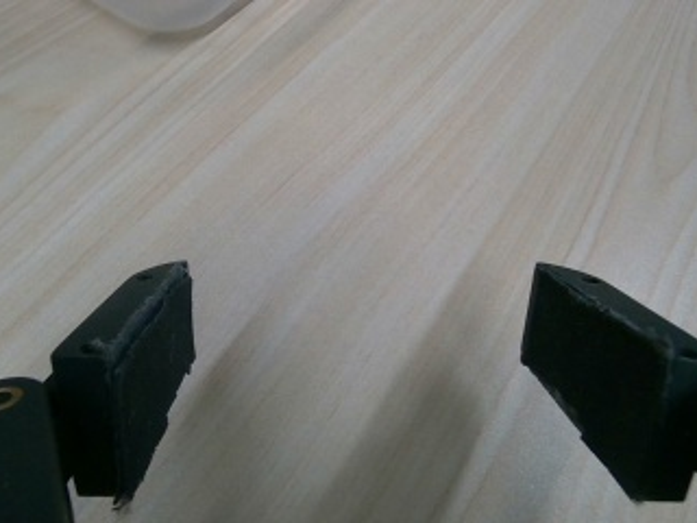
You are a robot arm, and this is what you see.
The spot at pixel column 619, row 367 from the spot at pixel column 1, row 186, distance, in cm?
15.8cm
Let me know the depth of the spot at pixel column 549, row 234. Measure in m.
0.143m
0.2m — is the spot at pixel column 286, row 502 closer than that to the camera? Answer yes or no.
yes
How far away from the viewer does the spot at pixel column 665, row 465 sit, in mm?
70mm
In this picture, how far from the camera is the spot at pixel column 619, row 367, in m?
0.075m
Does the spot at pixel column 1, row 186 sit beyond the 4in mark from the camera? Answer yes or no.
yes
